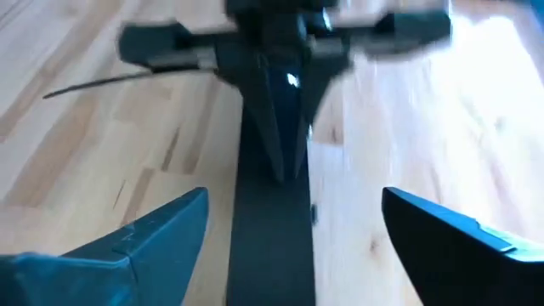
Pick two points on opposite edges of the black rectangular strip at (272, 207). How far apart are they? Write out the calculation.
True span ≈ 5.7 cm
Endpoints: (235, 207), (309, 207)
Apparent span = 309 - 235 = 74 px
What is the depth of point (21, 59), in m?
0.269
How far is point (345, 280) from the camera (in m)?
0.205
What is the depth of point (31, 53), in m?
0.274
